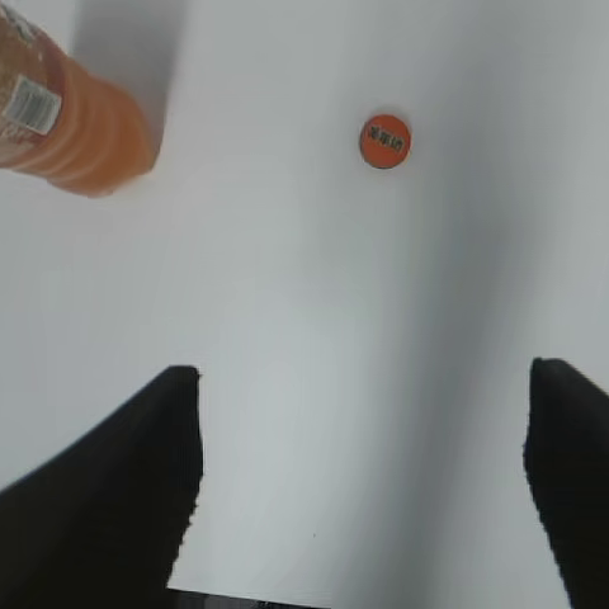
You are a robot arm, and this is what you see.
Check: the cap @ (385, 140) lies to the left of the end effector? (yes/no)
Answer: No.
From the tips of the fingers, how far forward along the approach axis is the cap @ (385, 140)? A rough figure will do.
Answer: 25 centimeters.
